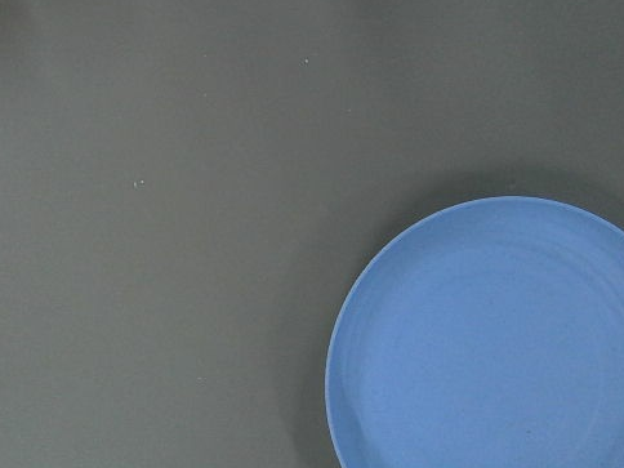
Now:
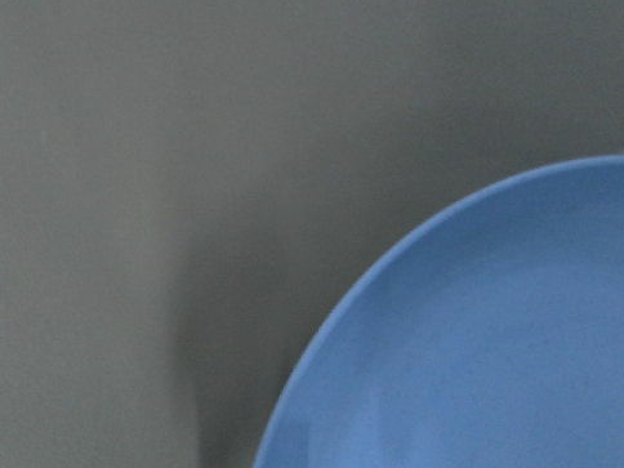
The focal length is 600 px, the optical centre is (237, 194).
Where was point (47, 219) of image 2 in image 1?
[229, 243]
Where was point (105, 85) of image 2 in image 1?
[248, 180]
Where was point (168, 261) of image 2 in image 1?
[284, 258]
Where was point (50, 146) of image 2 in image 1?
[227, 210]
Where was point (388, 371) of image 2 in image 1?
[389, 302]
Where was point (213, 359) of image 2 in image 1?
[308, 300]
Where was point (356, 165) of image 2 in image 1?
[369, 207]
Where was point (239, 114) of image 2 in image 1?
[311, 187]
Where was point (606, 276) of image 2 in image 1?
[497, 251]
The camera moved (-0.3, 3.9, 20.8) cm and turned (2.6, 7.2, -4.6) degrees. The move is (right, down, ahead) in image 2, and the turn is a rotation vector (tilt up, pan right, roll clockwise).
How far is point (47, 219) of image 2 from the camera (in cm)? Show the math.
Match in image 1: (229, 243)
Lens distortion: small
With the camera's turn undone = (229, 243) rotated by (-2.6, -7.2, 4.6) degrees = (148, 267)
Parallax in x = 148 - 47 = 101 px
Pixels from centre = 148 - 237 = -89 px
Depth = (focal length * move right - pixels from centre * move ahead) / parallax = (600 * (-0.3) - (-89) * 20.8) / 101 = (-180 - (-1851.2)) / 101 = 1671.2 / 101 = 16.5 cm
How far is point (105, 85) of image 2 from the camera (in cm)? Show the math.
Match in image 1: (248, 180)
Lens distortion: small
With the camera's turn undone = (248, 180) rotated by (-2.6, -7.2, 4.6) degrees = (172, 205)
Parallax in y = 205 - 85 = 120 px
Pixels from centre = 205 - 194 = 11 px
Depth = (focal length * move down - pixels from centre * move ahead) / parallax = (600 * 3.9 - 11 * 20.8) / 120 = (2340 - 228.8) / 120 = 2111.2 / 120 = 17.6 cm
